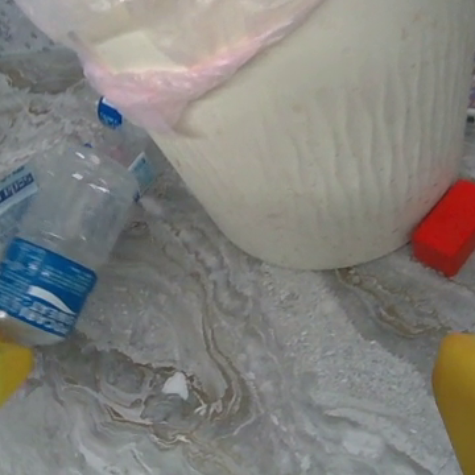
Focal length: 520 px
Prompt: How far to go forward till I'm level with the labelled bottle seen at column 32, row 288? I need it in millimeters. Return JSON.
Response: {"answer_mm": 188}

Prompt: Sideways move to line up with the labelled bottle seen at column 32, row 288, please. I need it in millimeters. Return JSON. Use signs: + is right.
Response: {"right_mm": -89}

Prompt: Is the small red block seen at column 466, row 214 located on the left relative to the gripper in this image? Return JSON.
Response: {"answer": false}

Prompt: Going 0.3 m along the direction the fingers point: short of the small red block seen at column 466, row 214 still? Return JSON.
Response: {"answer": false}

